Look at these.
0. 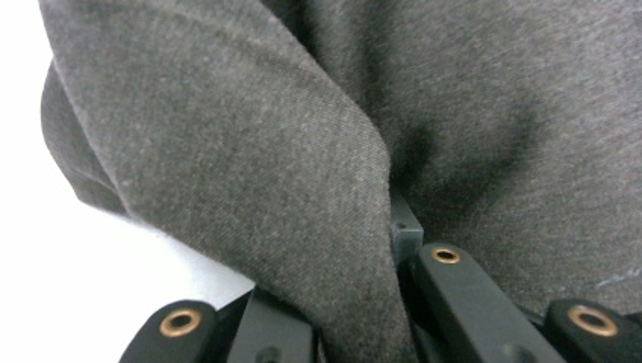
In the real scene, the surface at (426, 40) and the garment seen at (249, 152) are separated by 0.056 metres, point to point.
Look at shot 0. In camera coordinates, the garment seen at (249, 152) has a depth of 0.064 metres.
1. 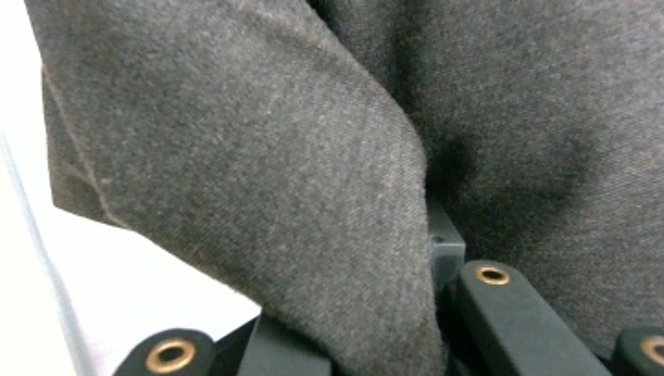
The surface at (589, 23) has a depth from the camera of 0.078 metres.
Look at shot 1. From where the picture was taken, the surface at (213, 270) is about 0.067 metres away.
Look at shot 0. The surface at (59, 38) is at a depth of 0.066 metres.
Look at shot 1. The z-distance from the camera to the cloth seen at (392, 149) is 0.072 metres.
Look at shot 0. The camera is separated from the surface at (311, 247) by 0.062 metres.
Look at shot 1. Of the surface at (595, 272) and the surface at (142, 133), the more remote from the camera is the surface at (595, 272).
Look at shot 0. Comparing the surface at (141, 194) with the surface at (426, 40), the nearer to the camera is the surface at (141, 194).
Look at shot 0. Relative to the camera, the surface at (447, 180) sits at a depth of 0.095 metres.
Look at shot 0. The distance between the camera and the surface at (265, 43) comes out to 0.068 metres.
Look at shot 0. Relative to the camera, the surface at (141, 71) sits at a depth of 0.064 metres.
